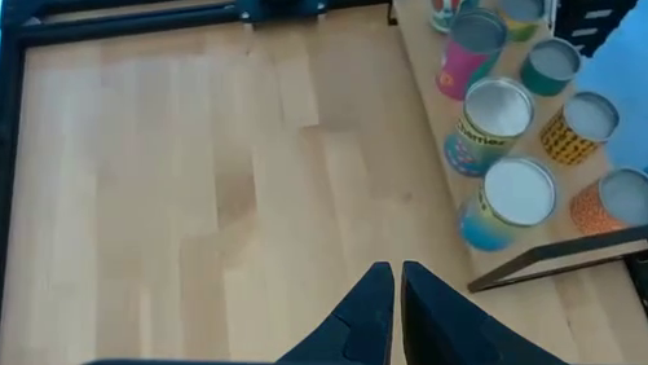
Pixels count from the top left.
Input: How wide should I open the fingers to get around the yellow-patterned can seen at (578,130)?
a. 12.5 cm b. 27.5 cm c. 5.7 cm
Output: c. 5.7 cm
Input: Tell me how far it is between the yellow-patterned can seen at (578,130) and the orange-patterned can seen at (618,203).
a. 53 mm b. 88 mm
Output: b. 88 mm
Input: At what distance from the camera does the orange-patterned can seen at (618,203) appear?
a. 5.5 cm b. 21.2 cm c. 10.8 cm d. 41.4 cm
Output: d. 41.4 cm
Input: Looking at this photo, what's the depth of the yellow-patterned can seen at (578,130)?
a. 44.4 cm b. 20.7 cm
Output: a. 44.4 cm
